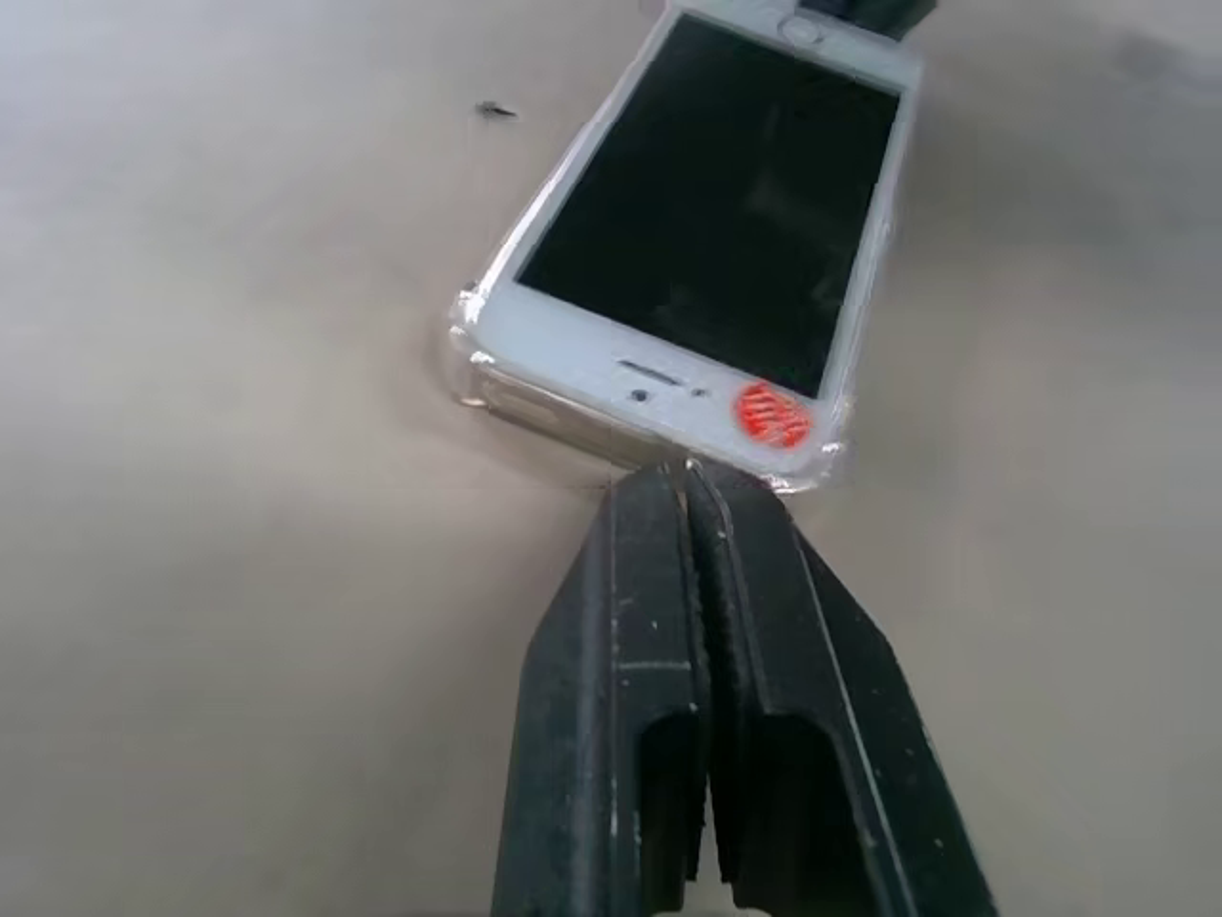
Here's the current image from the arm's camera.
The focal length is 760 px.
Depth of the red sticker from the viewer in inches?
4.3 inches
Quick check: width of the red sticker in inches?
0.4 inches
